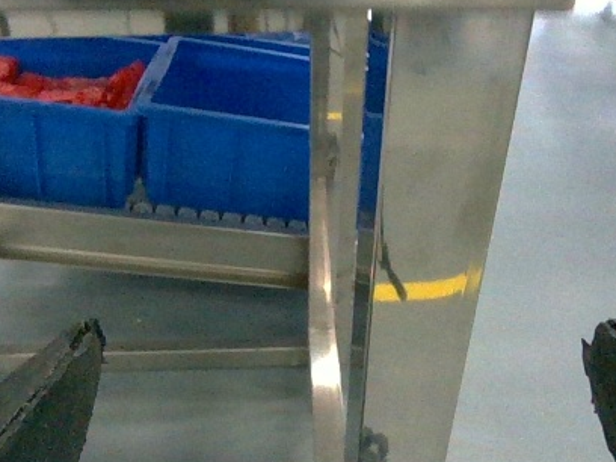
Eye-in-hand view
[INFO] depth at the surface at (x=287, y=283): 97.9 centimeters
[INFO] the surface at (x=118, y=175) to the surface at (x=462, y=24) dist: 83.2 centimeters
[INFO] the surface at (x=252, y=269) observed depth: 96.3 centimeters
[INFO] camera proximity the surface at (x=239, y=200) vs the surface at (x=462, y=24): the surface at (x=462, y=24)
[INFO] depth to the surface at (x=71, y=251): 92.3 centimeters
